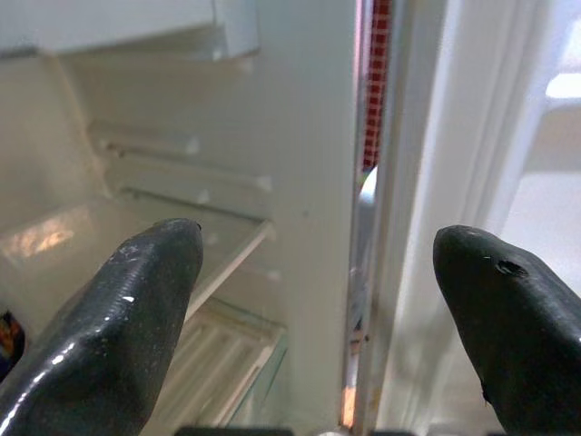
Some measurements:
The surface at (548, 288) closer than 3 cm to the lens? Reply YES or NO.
NO.
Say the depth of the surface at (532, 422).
6.6 cm.
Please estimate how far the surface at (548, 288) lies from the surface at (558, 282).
0.4 cm.
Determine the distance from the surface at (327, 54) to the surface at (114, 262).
26.6 cm.
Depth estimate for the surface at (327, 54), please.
28.8 cm.
